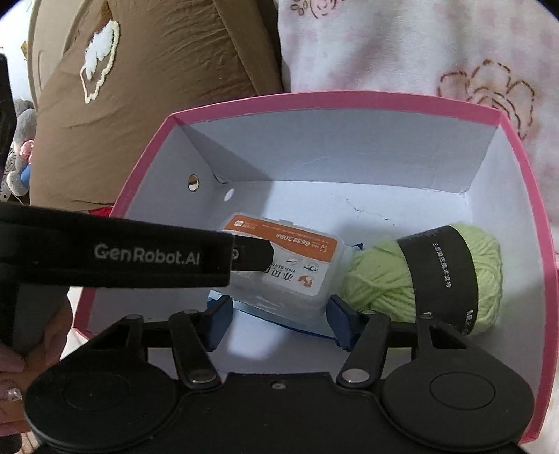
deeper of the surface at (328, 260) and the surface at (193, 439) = The surface at (328, 260)
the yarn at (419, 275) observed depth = 5.0 inches
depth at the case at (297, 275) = 5.1 inches
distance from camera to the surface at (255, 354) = 8.0 inches
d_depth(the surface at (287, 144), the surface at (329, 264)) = 3.6 inches
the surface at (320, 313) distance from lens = 4.9 inches
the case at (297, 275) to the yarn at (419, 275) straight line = 2.7 inches
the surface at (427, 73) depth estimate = 5.6 inches
